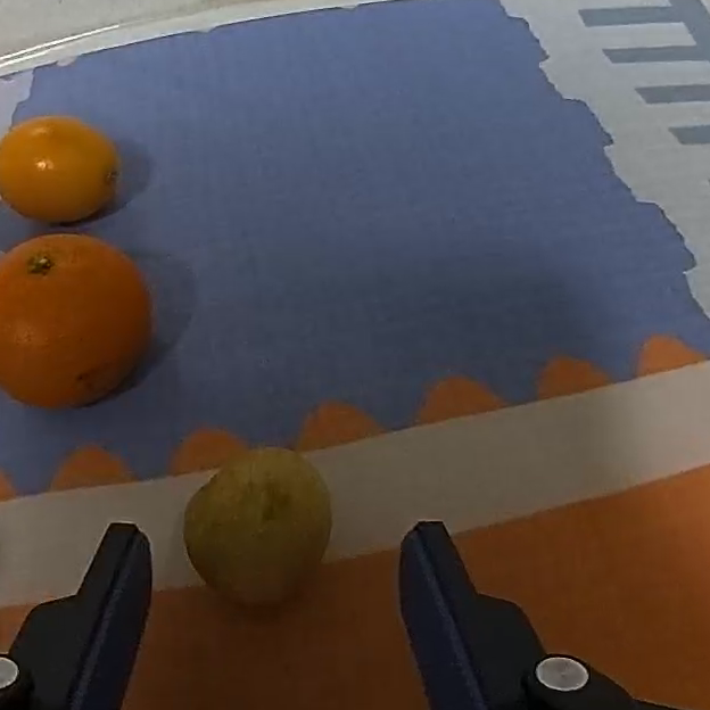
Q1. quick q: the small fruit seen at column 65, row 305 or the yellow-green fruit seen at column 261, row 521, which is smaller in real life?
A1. The yellow-green fruit.

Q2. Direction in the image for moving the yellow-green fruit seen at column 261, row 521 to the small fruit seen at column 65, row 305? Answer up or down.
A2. Up.

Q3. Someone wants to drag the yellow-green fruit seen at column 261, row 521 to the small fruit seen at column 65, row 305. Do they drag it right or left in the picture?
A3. Left.

